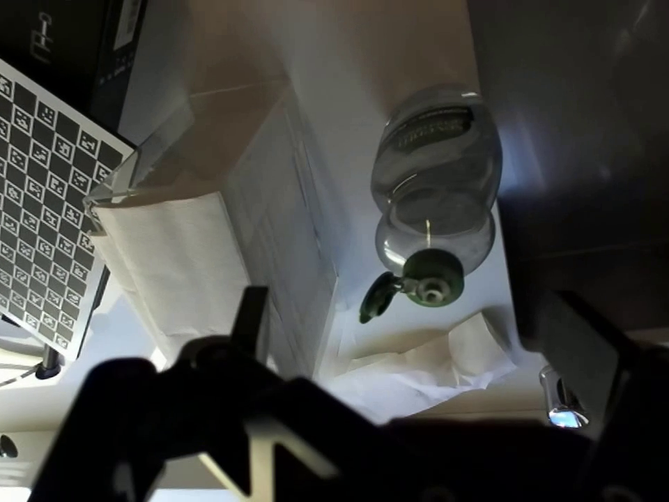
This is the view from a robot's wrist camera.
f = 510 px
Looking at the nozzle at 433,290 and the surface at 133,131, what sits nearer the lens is the nozzle at 433,290.
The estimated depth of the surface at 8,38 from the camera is 375 millimetres.
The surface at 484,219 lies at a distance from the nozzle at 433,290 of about 64 millimetres.
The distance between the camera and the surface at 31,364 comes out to 727 millimetres.
